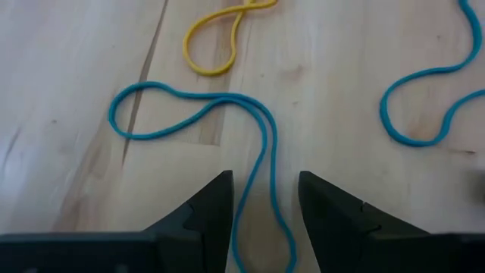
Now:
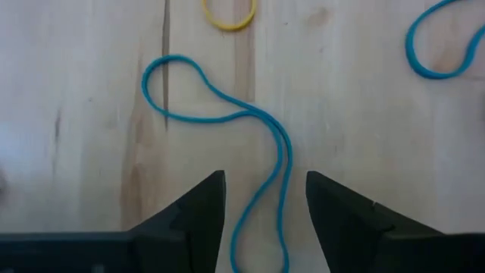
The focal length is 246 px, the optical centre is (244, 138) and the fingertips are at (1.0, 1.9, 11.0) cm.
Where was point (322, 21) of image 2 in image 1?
[298, 77]
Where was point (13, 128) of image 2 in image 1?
out of view
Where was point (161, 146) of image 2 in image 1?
[113, 177]
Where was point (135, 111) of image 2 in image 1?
[95, 140]
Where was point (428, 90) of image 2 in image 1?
[404, 156]
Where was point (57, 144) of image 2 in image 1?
[5, 161]
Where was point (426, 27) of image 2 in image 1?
[400, 96]
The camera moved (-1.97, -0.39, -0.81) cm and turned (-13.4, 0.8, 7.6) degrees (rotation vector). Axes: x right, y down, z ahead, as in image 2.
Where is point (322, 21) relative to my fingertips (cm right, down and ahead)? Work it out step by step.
Match in image 1: (298, 77)
Lens distortion: small
With the camera's turn undone = (298, 77) rotated by (13.4, -0.8, -7.6) degrees = (286, 4)
Shift in x = 286 - 322 = -36 px
Pixels from centre = 286 - 244 = 42 px
Depth = (focal length * move right - pixels from centre * move ahead) / shift = (246 * (-1.97) - 42 * (-0.81)) / (-36) = (-484.62 - (-34.02)) / (-36) = -450.6 / (-36) = 12.5 cm
Right of the camera = (x - centre x) * depth / focal length = (322 - 244) * 12.5 / 246 = 4.0 cm
Down from the camera = (y - centre y) * depth / focal length = (21 - 138) * 12.5 / 246 = -5.9 cm
Offset = (right, down, depth) - fingertips = (4.0, -5.9, 12.5) - (1.0, 1.9, 11.0) = (3.0, -7.8, 1.5) cm
Is that point where the fingertips would close? no
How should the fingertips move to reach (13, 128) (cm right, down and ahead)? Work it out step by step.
Match in image 1: out of view, so can't triangulate
Depth by eye: about 12.4 cm
Right of the camera: about -11.8 cm
Down from the camera: about -0.5 cm
Offset = (right, down, depth) - fingertips = (-11.8, -0.5, 12.4) - (1.0, 1.9, 11.0) = (-12.8, -2.4, 1.4) cm
Is that point where the fingertips would close? no
